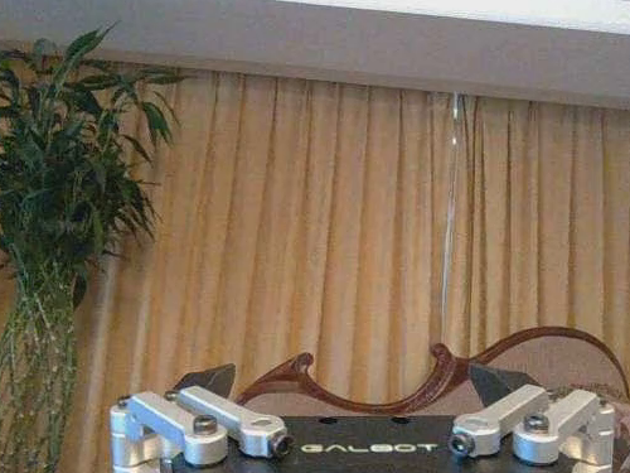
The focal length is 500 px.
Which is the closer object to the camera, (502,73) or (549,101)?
(502,73)

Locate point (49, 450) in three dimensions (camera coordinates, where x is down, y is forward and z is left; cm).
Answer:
(81.0, 184.7, 100.1)

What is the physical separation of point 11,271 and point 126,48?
1.230m

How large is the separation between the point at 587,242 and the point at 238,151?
1.959m

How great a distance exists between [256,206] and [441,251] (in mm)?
1005

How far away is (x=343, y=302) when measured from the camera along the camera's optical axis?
254.7cm

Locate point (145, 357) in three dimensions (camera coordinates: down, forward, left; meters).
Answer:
(0.607, 2.471, 0.847)

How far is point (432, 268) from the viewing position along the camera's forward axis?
101.48 inches

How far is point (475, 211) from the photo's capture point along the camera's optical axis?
2667mm

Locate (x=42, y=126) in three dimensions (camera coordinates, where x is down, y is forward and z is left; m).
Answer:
(-0.404, 1.867, 1.008)

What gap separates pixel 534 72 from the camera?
2360mm

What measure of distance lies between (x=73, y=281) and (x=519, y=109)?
2452 mm

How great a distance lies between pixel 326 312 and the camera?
8.353 ft

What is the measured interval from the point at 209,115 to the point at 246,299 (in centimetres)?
101.2

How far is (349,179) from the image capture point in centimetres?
266.3

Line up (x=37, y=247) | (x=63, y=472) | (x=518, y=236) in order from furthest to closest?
(x=518, y=236), (x=63, y=472), (x=37, y=247)

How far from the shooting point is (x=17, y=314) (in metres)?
1.806

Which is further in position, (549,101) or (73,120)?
(549,101)

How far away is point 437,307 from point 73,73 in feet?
7.347

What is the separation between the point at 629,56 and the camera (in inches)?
84.08

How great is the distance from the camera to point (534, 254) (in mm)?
2642

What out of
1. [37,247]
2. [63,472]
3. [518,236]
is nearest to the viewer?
[37,247]

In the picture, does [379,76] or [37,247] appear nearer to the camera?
[37,247]
